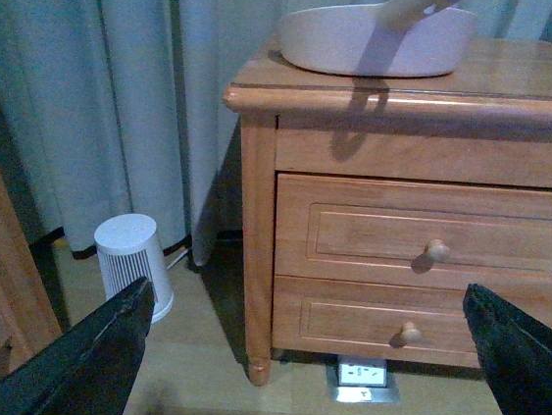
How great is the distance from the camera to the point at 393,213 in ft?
1.391

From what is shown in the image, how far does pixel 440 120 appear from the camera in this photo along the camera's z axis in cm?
35.6

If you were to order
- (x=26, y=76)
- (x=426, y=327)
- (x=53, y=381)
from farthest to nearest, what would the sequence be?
(x=26, y=76) → (x=426, y=327) → (x=53, y=381)

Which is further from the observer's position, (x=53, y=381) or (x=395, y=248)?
(x=395, y=248)

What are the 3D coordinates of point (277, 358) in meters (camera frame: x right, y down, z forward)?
(0.004, 0.270, 0.694)

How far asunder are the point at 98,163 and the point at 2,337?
0.430 metres

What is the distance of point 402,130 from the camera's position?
37.4cm

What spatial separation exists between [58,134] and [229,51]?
349mm

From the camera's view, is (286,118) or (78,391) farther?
(286,118)

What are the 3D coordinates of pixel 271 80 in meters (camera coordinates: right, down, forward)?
(-0.005, -0.121, 0.376)

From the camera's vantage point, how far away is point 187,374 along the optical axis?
2.195 ft

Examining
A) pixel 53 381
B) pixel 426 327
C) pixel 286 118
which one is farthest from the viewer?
pixel 426 327

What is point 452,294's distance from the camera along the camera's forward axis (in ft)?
1.565

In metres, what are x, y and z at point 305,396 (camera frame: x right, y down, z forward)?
(0.048, 0.309, 0.632)

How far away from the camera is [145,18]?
639 millimetres

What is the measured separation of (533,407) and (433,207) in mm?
357

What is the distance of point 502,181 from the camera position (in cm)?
39.4

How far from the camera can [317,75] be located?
0.404 m

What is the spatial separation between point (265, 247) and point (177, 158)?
16.39 inches

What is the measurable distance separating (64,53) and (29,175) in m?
0.274

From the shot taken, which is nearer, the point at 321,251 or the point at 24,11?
the point at 321,251

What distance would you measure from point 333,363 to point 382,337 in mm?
180

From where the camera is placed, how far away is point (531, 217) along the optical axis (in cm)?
41.1
